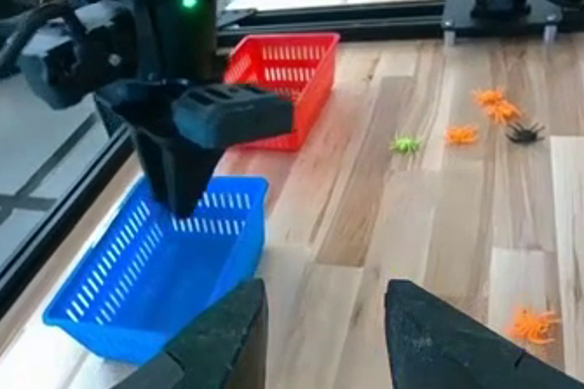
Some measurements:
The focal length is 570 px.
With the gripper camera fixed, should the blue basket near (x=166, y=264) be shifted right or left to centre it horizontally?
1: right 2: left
1: right
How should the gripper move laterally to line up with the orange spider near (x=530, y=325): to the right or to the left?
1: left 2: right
2: right
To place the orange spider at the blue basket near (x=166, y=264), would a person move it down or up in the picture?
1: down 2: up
2: up
